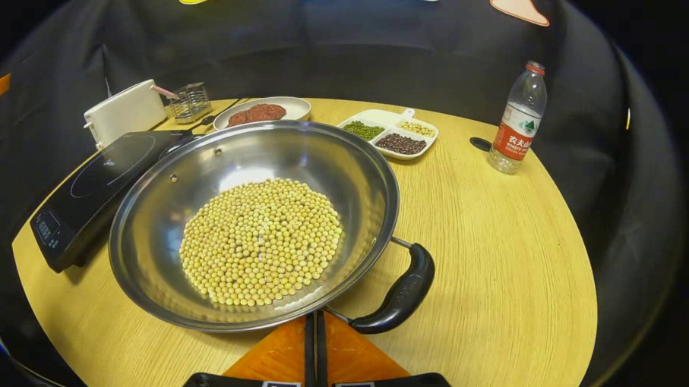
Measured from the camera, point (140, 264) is 150 mm away.
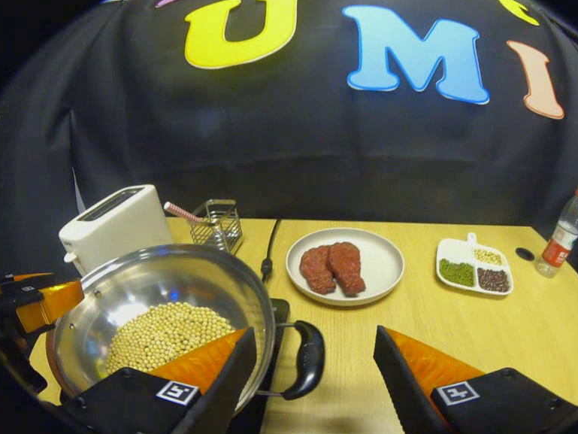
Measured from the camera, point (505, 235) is 441 mm away.
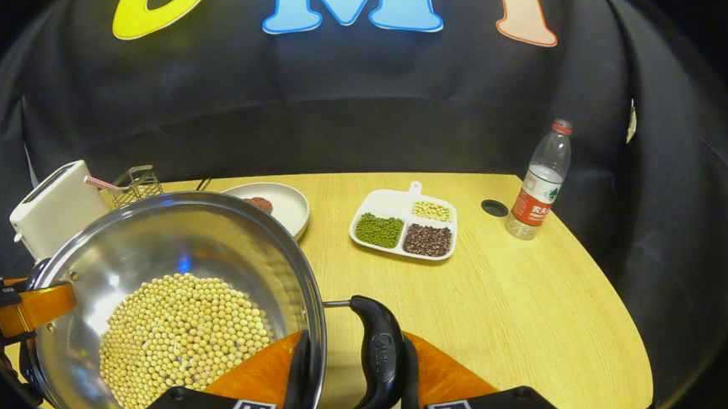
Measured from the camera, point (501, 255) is 378 mm away.
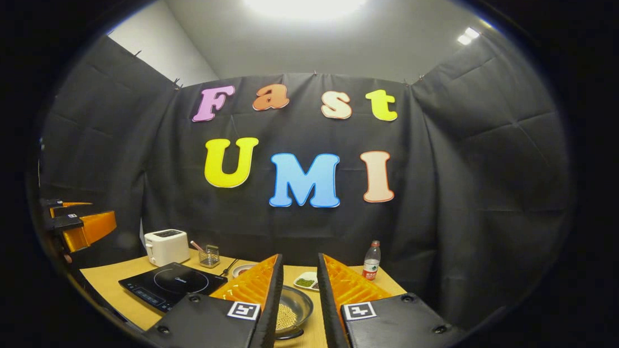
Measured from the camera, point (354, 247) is 832 mm away.
